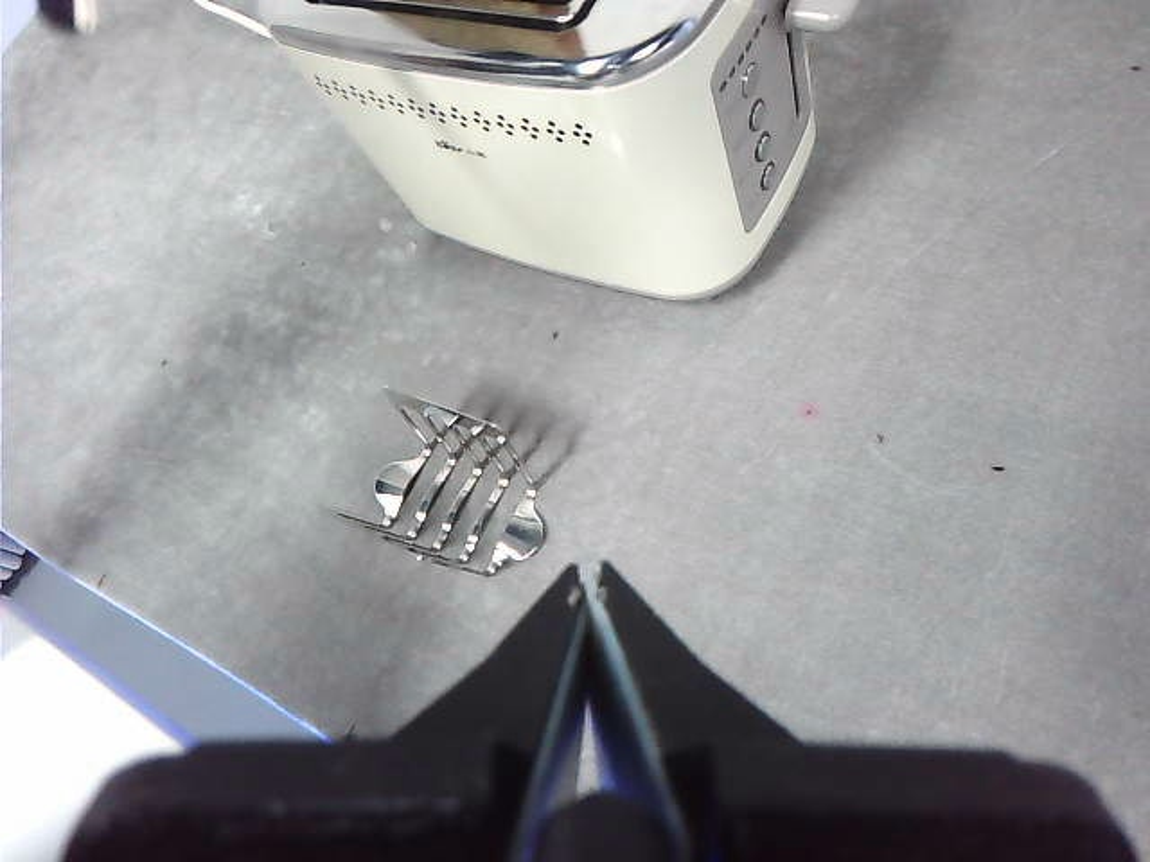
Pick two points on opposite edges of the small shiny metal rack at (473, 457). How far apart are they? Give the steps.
Physical size ≈ 8.6 cm
Edges: (428, 559), (482, 418)
Size in the image = √((482 − 428)² + (559 − 418)²) = 151 px
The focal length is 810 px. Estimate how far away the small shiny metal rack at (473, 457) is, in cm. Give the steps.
Depth = focal length × physical size / size in the image = 810 × 8.6 / 151 = 46.1 cm
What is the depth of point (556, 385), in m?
0.475
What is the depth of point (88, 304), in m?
0.639
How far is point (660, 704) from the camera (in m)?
0.086
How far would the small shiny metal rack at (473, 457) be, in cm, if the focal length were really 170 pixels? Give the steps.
Depth = focal length × physical size / size in the image = 170 × 8.6 / 151 = 9.7 cm
